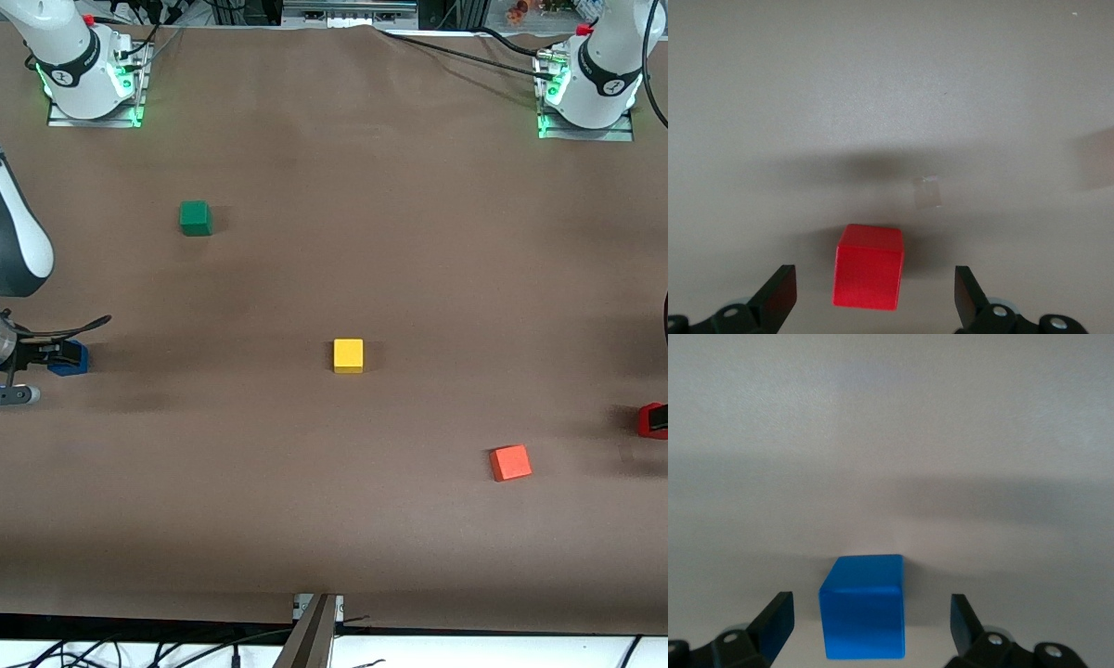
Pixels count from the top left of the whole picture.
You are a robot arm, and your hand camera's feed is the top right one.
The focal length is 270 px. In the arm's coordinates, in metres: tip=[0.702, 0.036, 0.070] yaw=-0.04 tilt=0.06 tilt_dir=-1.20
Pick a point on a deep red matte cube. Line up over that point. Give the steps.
Deep red matte cube: at (869, 265)
Spot straight below the gripper: (877, 246)
Error right in the picture ≈ -0.008 m
Error up in the picture ≈ -0.012 m
Picture right, in the arm's axes = (cos(yaw), sin(yaw)) = (cos(-0.04), sin(-0.04)) = (0.999, -0.040)
Picture up, in the arm's axes = (-sin(yaw), cos(yaw)) = (0.040, 0.999)
Move = error right × picture right + error up × picture up = -0.008 × (0.999, -0.040) + (-0.012) × (0.040, 0.999) = (-0.008, -0.012) m
Goal = tip + move = (0.702, 0.036) + (-0.008, -0.012) = (0.694, 0.024) m
Length of the move = √((-0.008)² + (-0.012)²) = 0.014 m
Lined up before the move (within 0.02 m)? 0.014 < 0.02, so yes
